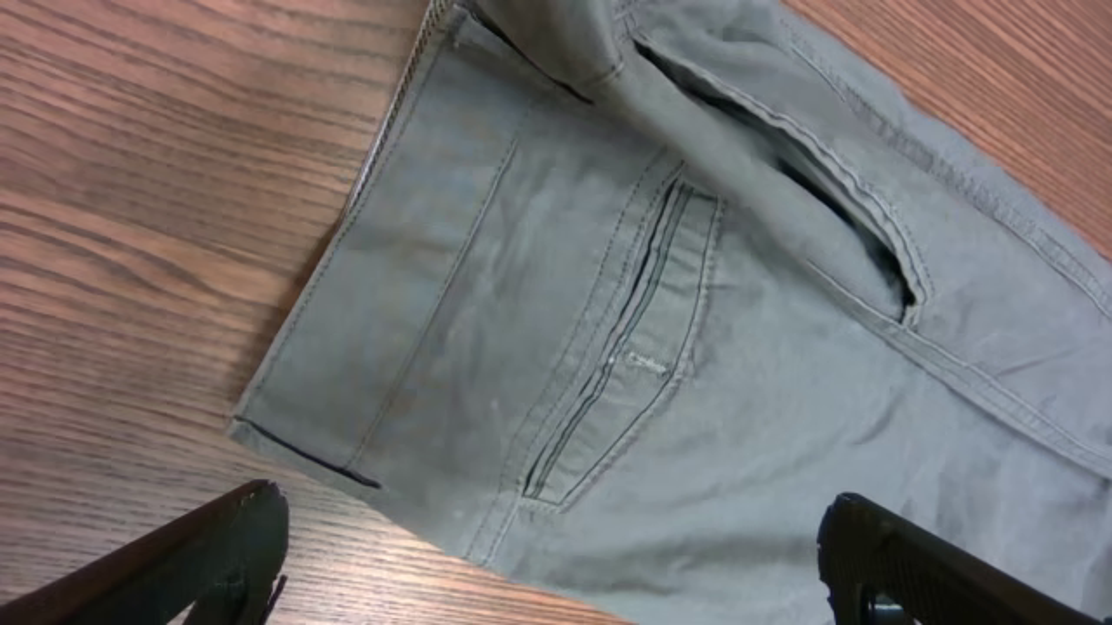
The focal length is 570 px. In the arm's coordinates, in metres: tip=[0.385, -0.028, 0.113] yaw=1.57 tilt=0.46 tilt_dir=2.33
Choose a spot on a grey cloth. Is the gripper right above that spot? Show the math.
Grey cloth: at (692, 304)
Spot straight below the gripper: (443, 359)
Offset right in the picture ≈ 0.104 m
Offset up in the picture ≈ 0.017 m
Picture right, in the arm's axes = (cos(yaw), sin(yaw)) = (cos(1.57), sin(1.57)) = (0.001, 1.000)
Picture up, in the arm's axes = (-sin(yaw), cos(yaw)) = (-1.000, 0.001)
Move = offset right × picture right + offset up × picture up = 0.104 × (0.001, 1.000) + 0.017 × (-1.000, 0.001) = (-0.017, 0.104) m
Target = tip + move = (0.385, -0.028) + (-0.017, 0.104) = (0.368, 0.076) m
Distance to move = √((-0.017)² + 0.104²) = 0.105 m
Lined up (within 0.02 m)? 0.105 ≥ 0.02, so no
